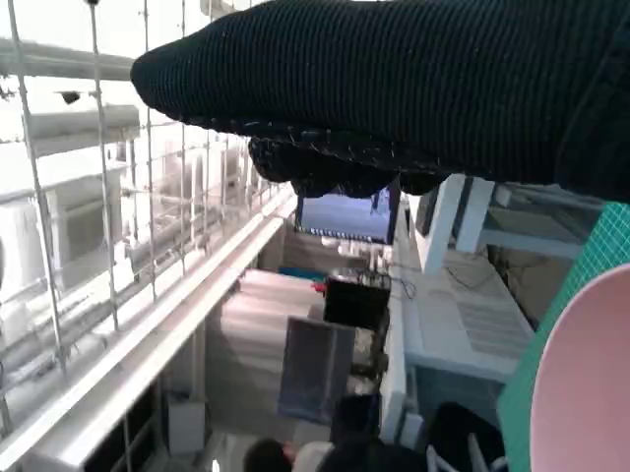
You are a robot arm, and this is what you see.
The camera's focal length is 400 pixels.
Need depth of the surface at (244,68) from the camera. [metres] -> 0.072 m.
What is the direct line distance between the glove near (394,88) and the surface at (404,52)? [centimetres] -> 0.6 cm.
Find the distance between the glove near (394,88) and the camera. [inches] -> 2.5 in.
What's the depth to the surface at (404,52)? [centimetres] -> 6.1 cm.
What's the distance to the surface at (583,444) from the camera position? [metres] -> 0.211 m.
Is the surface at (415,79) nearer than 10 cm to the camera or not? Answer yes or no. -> Yes.
